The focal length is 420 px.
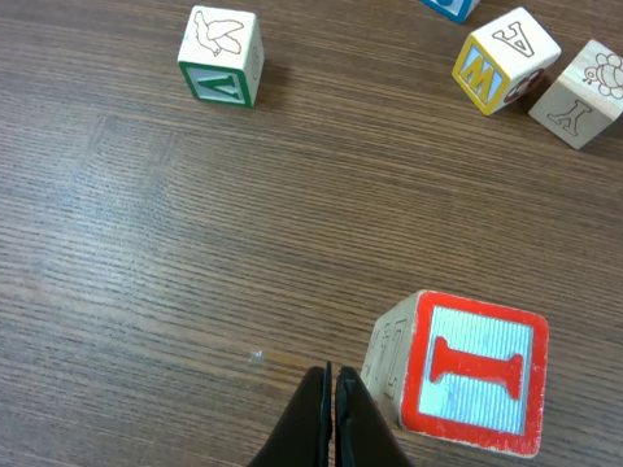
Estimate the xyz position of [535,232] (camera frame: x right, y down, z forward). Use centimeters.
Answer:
(10.4, 0.0, 19.0)

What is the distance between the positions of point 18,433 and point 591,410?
23.2cm

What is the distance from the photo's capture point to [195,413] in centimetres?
17.2

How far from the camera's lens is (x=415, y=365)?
0.290ft

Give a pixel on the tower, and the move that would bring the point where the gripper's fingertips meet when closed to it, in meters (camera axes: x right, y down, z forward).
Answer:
(471,374), offset (0.030, -0.005, -0.007)

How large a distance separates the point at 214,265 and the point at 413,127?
116 millimetres

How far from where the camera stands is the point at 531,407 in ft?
0.281

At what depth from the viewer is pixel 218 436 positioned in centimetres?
16.9

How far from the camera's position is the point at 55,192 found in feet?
0.656

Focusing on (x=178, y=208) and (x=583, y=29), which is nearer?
(x=178, y=208)

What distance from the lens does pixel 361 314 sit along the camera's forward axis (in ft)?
0.595

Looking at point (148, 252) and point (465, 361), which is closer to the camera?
point (465, 361)

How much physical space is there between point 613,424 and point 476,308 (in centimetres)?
13.2

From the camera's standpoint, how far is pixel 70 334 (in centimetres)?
18.2

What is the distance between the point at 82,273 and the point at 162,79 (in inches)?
4.02

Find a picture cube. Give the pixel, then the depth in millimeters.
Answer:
(589, 92), 175 millimeters

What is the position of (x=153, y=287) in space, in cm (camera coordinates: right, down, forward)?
(-6.8, 2.3, 18.7)

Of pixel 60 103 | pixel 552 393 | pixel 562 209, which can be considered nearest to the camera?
pixel 552 393

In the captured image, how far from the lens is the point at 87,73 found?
0.715 ft
